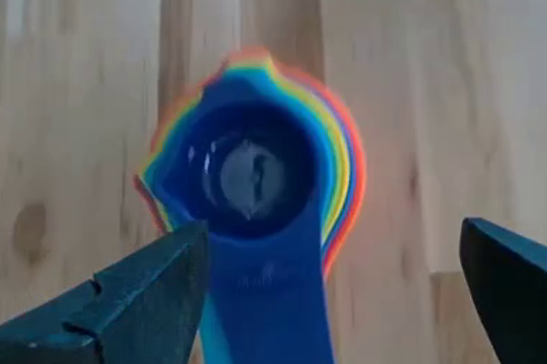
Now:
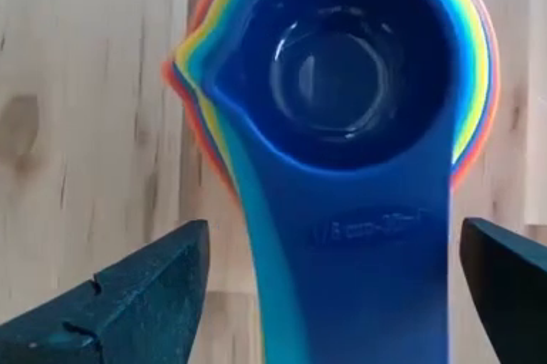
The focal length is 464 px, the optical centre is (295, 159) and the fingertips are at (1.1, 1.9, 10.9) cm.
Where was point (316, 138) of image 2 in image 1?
[231, 220]
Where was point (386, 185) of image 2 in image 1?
[277, 249]
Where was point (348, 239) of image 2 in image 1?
[256, 288]
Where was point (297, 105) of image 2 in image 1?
[220, 199]
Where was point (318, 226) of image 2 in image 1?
[235, 279]
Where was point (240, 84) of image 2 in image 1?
[180, 187]
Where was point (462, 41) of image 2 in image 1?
[323, 150]
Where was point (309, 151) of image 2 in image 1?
[226, 229]
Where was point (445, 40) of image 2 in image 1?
[311, 150]
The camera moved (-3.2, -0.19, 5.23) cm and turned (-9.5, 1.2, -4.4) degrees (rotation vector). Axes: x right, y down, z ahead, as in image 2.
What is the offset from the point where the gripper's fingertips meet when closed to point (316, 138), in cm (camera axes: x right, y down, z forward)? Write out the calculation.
Same point in image 1: (231, 220)
Lens distortion: small
Without the rotation = (231, 220) rotated by (9.5, -1.2, 4.4) degrees = (220, 137)
Parallax in x = 220 − 316 = -96 px
Pixels from centre = 220 − 295 = -75 px
Depth = (focal length × move right − pixels from centre × move ahead) / parallax = (464 × (-3.2) − (-75) × 5.23) / (-96) = (-1484.8 − (-392.25)) / (-96) = -1092.55 / (-96) = 11.4 cm
Right of the camera = (x − centre x) × depth / focal length = (316 − 295) × 11.4 / 464 = 0.5 cm
Down from the camera = (y − centre y) × depth / focal length = (138 − 159) × 11.4 / 464 = -0.5 cm
Offset = (right, down, depth) − fingertips = (0.5, -0.5, 11.4) − (1.1, 1.9, 10.9) = (-0.6, -2.4, 0.5) cm
Between the fingers? no
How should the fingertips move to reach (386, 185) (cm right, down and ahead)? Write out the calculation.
Same point in image 1: (277, 249)
Lens distortion: small
Without the rotation = (277, 249) rotated by (9.5, -1.2, 4.4) degrees = (264, 169)
Parallax in x = 264 − 386 = -122 px
Pixels from centre = 264 − 295 = -31 px
Depth = (focal length × move right − pixels from centre × move ahead) / parallax = (464 × (-3.2) − (-31) × 5.23) / (-122) = (-1484.8 − (-162.13)) / (-122) = -1322.67 / (-122) = 10.8 cm
Right of the camera = (x − centre x) × depth / focal length = (386 − 295) × 10.8 / 464 = 2.1 cm
Down from the camera = (y − centre y) × depth / focal length = (185 − 159) × 10.8 / 464 = 0.6 cm
Offset = (right, down, depth) − fingertips = (2.1, 0.6, 10.8) − (1.1, 1.9, 10.9) = (1.0, -1.3, -0.1) cm
Between the fingers? maybe
